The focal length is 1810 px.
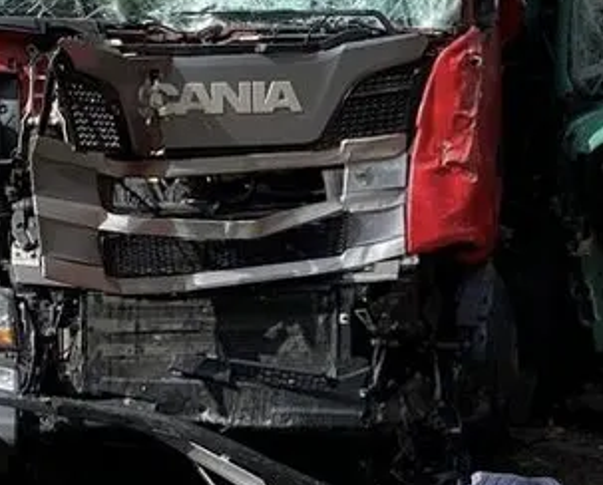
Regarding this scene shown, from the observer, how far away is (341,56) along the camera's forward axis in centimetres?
620

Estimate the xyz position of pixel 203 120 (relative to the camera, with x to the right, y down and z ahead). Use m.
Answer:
(-0.33, -0.41, 6.11)

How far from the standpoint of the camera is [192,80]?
19.9 feet

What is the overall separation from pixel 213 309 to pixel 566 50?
2270mm

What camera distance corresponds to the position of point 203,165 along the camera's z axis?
20.3 ft

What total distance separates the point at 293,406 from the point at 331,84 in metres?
1.13

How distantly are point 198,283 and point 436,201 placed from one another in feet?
2.88

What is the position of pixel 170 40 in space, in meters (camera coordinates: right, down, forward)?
(-0.45, -0.69, 6.20)

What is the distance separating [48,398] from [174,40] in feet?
4.26

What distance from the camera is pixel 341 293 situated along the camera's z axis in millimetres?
6360

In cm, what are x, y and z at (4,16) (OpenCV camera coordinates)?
(-103, -78, 624)

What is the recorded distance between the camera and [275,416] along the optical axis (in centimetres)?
633

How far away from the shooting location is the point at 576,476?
7.48 meters

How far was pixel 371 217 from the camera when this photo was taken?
20.8 feet

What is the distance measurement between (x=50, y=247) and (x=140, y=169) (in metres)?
0.40

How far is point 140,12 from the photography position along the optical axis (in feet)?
20.9

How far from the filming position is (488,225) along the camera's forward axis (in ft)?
21.5

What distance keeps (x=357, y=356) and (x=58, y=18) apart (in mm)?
1575
